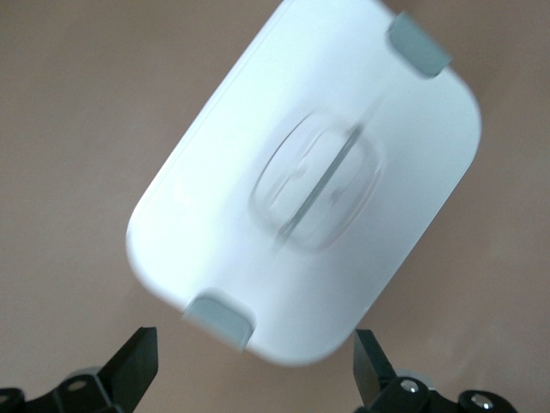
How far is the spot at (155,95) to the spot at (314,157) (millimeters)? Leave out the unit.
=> 214
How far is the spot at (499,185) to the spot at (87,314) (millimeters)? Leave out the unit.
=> 592
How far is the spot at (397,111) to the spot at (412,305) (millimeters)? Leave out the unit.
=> 305
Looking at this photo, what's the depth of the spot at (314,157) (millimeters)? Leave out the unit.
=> 308
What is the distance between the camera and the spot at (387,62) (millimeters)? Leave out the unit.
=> 307
